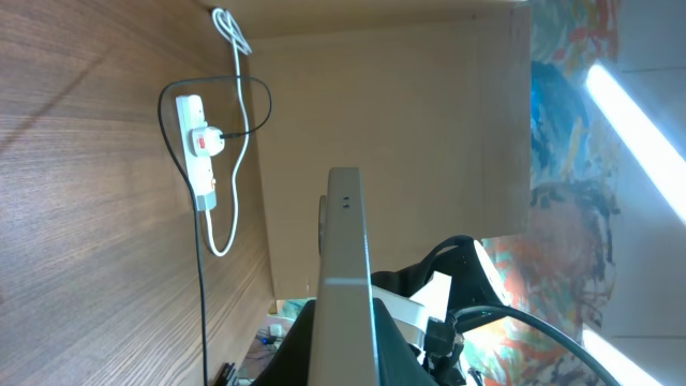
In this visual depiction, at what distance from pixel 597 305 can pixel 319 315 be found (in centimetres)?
325.5

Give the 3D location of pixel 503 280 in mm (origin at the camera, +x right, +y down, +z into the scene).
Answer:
(1193, 645, 2589)

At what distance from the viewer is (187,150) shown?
59.7 cm

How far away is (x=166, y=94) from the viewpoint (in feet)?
1.822

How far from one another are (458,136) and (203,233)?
27.86 inches

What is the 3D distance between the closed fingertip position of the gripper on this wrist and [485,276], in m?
0.186

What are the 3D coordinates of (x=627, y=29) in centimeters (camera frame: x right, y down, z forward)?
(171.9, -99.8, 208.4)

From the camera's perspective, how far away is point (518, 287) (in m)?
2.597

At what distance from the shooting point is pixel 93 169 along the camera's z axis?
1.294 feet

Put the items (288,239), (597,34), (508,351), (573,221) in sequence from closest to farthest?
(288,239) → (597,34) → (573,221) → (508,351)

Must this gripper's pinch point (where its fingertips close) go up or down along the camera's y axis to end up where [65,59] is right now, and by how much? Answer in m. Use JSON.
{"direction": "up", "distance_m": 0.177}

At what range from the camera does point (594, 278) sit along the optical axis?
253.9 cm

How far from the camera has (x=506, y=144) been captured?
968 mm

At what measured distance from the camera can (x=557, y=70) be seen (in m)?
2.273

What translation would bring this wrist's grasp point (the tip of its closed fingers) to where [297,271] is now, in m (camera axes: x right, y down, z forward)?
(-0.143, 0.208, 0.986)

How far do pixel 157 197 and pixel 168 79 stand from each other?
0.649ft

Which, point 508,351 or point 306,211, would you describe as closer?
point 306,211

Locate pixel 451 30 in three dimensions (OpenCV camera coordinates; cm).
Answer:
(28.2, -42.7, 90.2)

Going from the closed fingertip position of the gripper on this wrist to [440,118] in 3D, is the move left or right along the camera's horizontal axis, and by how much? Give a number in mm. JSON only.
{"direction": "right", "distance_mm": 268}

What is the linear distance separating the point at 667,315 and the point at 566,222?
1.057 m

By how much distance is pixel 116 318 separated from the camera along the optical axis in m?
0.414

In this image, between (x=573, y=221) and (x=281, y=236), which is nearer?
(x=281, y=236)

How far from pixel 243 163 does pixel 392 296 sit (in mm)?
785

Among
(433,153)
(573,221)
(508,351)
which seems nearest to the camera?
(433,153)

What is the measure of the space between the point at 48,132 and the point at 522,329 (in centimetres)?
309.1

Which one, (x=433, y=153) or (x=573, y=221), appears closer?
(x=433, y=153)

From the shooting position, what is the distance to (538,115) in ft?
7.680
